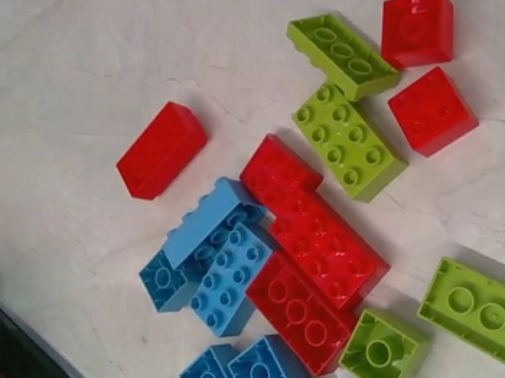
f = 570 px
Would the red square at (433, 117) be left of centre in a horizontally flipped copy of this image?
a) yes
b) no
a
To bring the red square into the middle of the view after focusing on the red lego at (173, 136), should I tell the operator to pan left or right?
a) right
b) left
a
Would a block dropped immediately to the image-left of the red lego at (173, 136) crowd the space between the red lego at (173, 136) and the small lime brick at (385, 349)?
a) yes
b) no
b
